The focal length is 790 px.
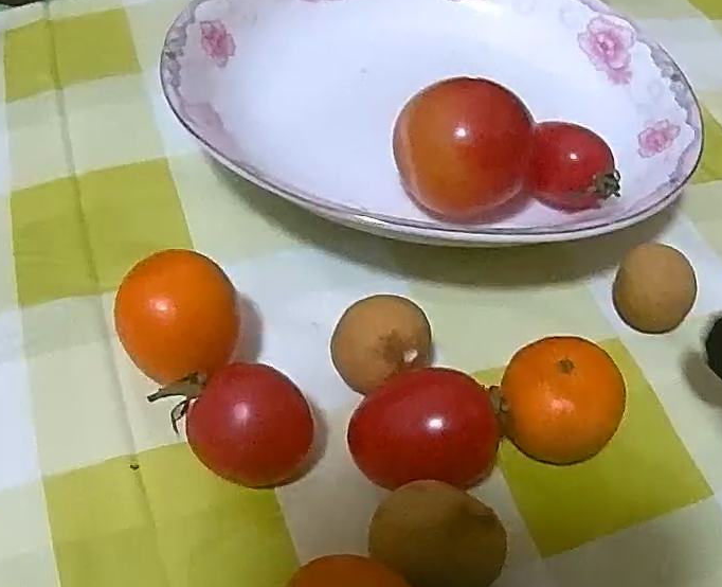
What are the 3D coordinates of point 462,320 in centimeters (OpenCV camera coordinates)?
(2.9, 0.7, 22.5)

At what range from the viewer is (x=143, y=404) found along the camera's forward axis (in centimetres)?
19.5

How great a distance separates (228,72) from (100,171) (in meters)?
0.06

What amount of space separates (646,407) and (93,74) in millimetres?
234

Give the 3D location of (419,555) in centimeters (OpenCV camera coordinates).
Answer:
(1.2, 5.3, 15.4)

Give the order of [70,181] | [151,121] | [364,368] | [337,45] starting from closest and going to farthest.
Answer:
[364,368] → [70,181] → [151,121] → [337,45]

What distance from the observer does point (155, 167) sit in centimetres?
25.8

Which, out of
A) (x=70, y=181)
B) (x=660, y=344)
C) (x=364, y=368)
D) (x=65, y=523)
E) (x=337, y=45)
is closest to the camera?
(x=65, y=523)

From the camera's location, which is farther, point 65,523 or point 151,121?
point 151,121

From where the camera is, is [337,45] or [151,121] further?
[337,45]

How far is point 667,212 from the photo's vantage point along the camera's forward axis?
266 millimetres

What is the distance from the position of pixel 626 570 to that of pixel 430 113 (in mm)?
132

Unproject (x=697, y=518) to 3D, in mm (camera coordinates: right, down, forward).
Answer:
(88, 55, 187)

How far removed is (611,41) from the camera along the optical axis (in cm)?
29.3

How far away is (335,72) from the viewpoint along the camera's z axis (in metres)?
0.29

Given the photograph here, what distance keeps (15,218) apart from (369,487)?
14.4 cm

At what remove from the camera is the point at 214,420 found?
0.17 meters

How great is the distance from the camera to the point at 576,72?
0.976ft

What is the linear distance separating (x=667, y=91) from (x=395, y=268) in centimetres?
12.4

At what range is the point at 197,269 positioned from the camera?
0.19 m

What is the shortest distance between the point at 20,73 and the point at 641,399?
0.26 metres

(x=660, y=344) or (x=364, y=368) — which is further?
(x=660, y=344)

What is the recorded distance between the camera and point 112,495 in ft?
0.58
